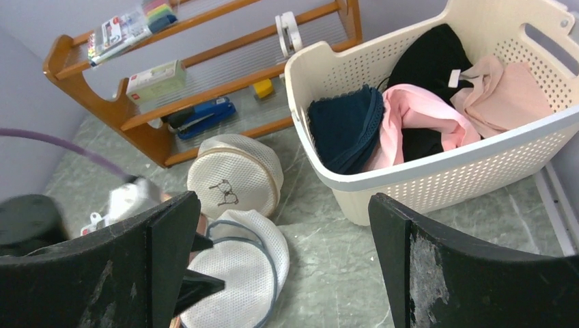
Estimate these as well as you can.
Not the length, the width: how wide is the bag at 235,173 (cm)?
Approx. 16.2 cm.

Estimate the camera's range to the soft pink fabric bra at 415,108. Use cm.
Approx. 40.4 cm.

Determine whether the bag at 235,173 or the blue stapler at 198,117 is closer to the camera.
The bag.

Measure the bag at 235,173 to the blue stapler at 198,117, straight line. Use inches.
Approx. 10.6 in.

